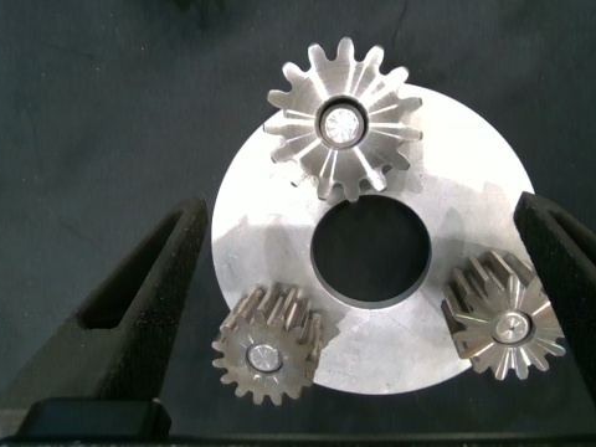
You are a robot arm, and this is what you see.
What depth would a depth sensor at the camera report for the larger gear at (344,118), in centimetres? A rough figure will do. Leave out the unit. 13
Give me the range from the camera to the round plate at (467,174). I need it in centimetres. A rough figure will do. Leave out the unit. 15
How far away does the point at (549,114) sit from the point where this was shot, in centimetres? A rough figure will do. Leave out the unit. 15
